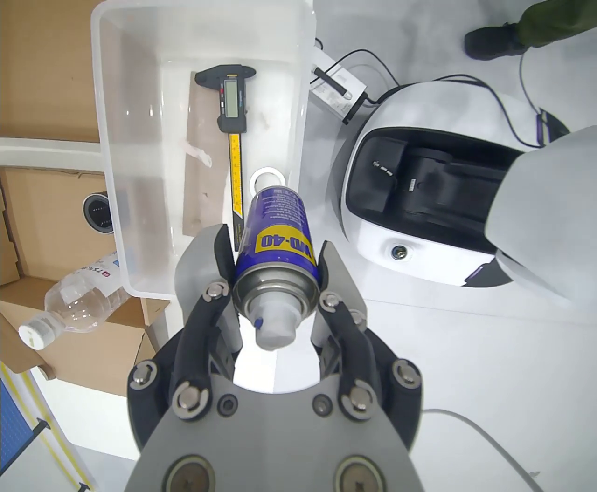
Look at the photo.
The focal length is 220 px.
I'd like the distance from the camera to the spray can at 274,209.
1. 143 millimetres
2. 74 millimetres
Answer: 1. 143 millimetres
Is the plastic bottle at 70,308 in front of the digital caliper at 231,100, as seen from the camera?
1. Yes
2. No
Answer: 1. Yes
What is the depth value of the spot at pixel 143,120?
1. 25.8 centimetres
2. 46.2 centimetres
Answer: 1. 25.8 centimetres
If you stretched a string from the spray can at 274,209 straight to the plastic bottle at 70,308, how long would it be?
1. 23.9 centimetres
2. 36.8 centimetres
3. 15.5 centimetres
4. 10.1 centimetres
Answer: 1. 23.9 centimetres
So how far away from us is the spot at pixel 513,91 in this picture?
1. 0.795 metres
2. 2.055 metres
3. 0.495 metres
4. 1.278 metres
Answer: 1. 0.795 metres
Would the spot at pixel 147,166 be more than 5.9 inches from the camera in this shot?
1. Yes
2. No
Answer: 1. Yes
